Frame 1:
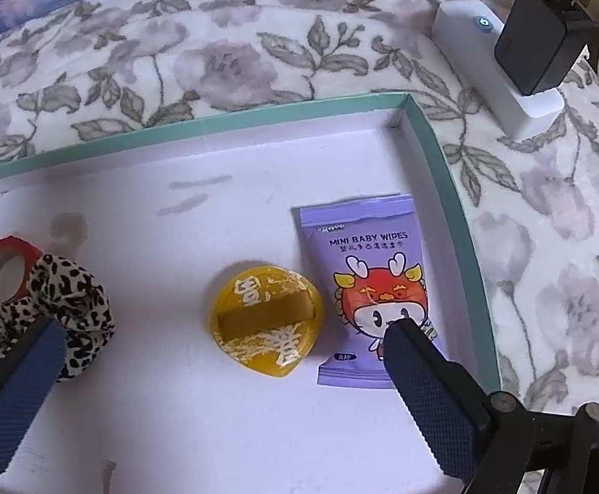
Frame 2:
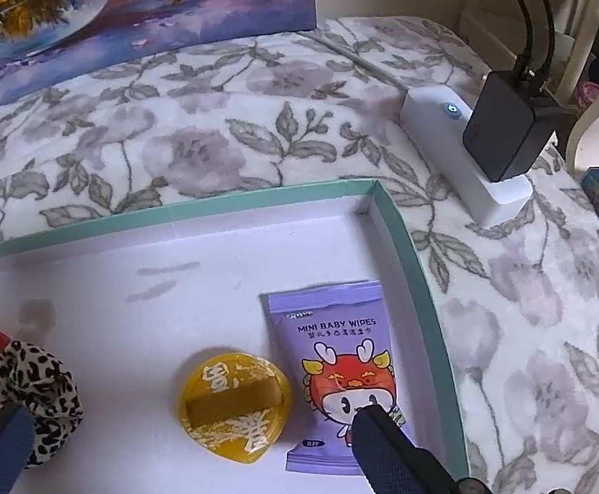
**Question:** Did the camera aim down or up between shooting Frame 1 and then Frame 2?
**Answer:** up

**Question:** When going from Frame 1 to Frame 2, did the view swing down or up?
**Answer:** up

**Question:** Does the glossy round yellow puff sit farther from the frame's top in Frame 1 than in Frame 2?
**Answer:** no

